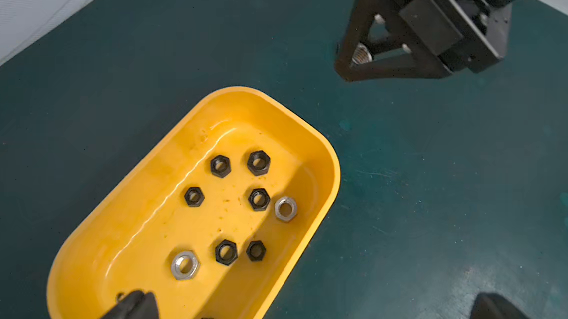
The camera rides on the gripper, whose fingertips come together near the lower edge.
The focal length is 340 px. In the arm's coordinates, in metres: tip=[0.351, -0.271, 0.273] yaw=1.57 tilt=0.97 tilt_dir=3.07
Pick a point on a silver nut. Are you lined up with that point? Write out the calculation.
Silver nut: at (285, 208)
Where the gripper would land if it went straight down: (286, 315)
Error right in the picture ≈ -0.005 m
Error up in the picture ≈ 0.095 m
Picture right, in the arm's axes = (cos(yaw), sin(yaw)) = (cos(1.57), sin(1.57)) = (0.001, 1.000)
Picture up, in the arm's axes = (-sin(yaw), cos(yaw)) = (-1.000, 0.001)
Move = error right × picture right + error up × picture up = -0.005 × (0.001, 1.000) + 0.095 × (-1.000, 0.001) = (-0.095, -0.005) m
Target = tip + move = (0.351, -0.271) + (-0.095, -0.005) = (0.256, -0.276) m
Distance to move = √((-0.095)² + (-0.005)²) = 0.095 m
Lined up (within 0.02 m)? 0.095 ≥ 0.02, so no
